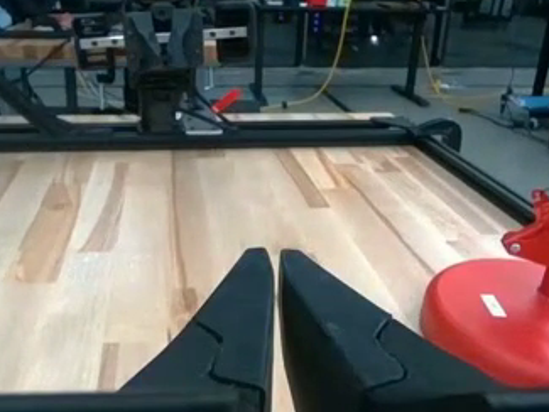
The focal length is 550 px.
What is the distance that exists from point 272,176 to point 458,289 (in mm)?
309

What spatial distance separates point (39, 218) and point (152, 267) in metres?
0.154

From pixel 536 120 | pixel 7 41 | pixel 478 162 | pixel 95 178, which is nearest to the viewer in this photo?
pixel 95 178

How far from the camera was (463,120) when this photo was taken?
4162 mm

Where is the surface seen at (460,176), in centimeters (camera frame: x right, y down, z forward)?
(22.9, -3.8, 70.1)

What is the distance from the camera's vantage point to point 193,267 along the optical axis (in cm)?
46.7

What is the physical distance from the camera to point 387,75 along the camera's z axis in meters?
4.942

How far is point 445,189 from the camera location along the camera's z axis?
66.0cm

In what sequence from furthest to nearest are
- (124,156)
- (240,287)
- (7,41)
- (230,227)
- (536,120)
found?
1. (536,120)
2. (7,41)
3. (124,156)
4. (230,227)
5. (240,287)

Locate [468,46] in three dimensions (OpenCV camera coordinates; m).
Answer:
(1.715, -1.422, 4.945)

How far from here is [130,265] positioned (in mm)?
463

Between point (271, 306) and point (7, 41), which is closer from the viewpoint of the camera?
point (271, 306)

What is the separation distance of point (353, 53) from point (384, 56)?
0.907 ft

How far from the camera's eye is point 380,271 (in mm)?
482

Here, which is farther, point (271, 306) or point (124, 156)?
point (124, 156)

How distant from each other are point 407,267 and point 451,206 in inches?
6.24

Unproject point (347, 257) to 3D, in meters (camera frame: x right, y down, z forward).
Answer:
(0.063, 0.045, 0.500)

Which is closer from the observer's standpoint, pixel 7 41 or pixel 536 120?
pixel 7 41

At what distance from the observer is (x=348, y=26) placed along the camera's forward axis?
4.720 m

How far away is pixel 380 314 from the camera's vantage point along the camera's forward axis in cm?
7.9

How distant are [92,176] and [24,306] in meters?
0.267

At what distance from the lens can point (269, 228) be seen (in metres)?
0.544

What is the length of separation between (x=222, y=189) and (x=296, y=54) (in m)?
4.290
